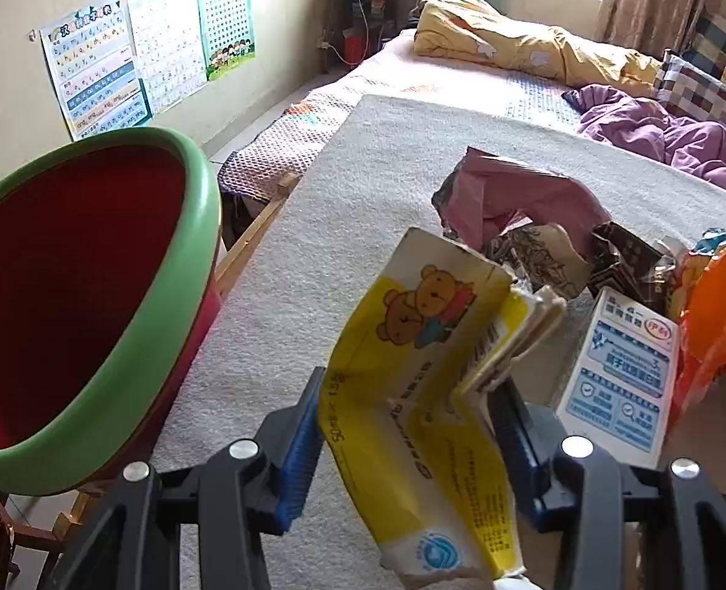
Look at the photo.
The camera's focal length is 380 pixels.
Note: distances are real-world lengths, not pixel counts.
What distance separates the point at <334, 521> from the point at <493, 427>?
=> 8.6 cm
which is nearer, the point at <441, 91> or the point at <493, 427>
=> the point at <493, 427>
what is distance between the point at <421, 73> and the point at <492, 575>
=> 150.8 cm
Which one is deeper in the image, the point at <492, 575> or the point at <382, 222>?
=> the point at <382, 222>
